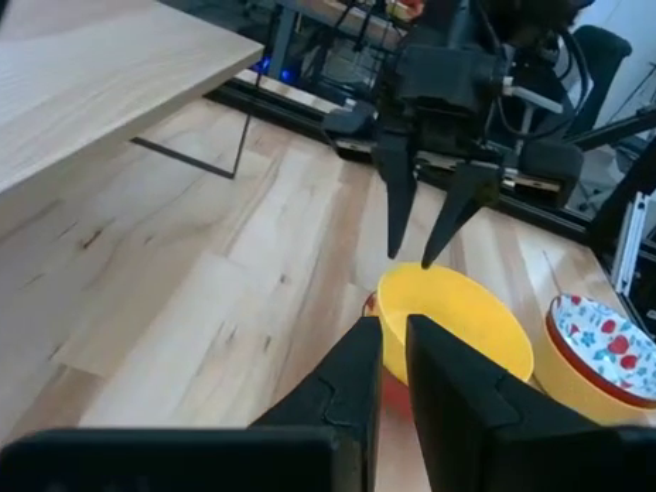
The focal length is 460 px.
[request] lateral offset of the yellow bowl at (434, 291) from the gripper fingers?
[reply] Right 4.9 cm.
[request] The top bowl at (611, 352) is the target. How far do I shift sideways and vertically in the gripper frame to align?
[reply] Right 23.9 cm and down 18.2 cm.
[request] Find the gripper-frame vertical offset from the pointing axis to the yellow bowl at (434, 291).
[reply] Down 8.6 cm.
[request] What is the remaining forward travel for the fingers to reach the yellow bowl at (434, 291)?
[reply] Roughly 22.0 cm.
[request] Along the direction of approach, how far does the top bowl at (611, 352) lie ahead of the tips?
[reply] Roughly 29.0 cm.
